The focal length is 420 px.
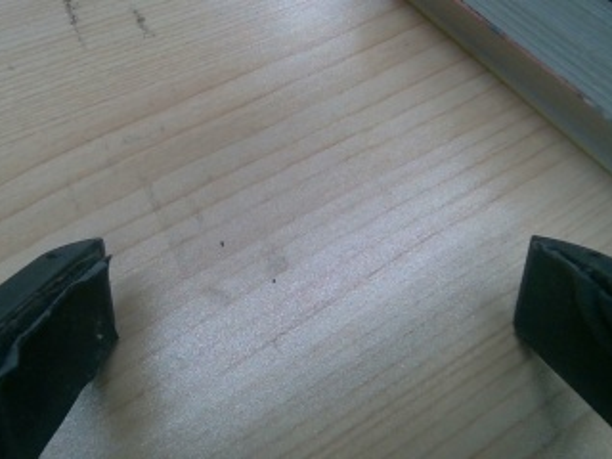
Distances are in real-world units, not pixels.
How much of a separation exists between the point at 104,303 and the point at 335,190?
65 millimetres

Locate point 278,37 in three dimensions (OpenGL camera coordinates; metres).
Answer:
(-0.010, 0.065, -0.139)

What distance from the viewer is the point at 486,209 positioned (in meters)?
0.115

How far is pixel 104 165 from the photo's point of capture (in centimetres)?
11.3

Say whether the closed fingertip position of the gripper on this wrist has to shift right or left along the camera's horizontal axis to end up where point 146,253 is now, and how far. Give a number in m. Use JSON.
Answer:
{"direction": "left", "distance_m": 0.040}

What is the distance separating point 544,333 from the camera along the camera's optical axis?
0.272 feet

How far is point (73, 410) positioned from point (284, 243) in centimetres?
6.1

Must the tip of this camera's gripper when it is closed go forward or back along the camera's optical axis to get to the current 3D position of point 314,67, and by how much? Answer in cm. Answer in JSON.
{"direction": "forward", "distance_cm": 2.0}

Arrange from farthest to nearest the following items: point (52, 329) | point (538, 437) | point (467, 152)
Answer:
point (467, 152)
point (538, 437)
point (52, 329)

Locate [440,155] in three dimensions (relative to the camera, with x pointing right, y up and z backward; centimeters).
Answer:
(3.8, 2.1, -12.2)

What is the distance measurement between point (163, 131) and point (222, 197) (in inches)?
1.16

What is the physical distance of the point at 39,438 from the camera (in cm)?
6.1

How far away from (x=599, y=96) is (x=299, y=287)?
0.088m

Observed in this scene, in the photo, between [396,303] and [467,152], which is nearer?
[396,303]

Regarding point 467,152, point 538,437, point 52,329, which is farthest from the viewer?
point 467,152

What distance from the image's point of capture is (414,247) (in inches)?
4.27

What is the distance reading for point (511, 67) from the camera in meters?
0.127

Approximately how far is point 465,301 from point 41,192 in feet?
0.375

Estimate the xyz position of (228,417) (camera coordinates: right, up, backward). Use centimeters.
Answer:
(-1.7, -4.1, -8.8)

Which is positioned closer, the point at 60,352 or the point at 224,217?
the point at 60,352

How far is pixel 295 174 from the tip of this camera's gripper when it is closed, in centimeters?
2.3

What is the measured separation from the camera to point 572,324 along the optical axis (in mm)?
77

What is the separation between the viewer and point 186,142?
0.118m

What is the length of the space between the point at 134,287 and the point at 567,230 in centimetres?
11.2

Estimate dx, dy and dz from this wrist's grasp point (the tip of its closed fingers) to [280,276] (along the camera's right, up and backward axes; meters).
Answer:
(-0.006, -0.004, 0.011)

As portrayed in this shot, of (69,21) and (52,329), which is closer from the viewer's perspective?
(52,329)

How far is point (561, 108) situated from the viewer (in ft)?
0.396
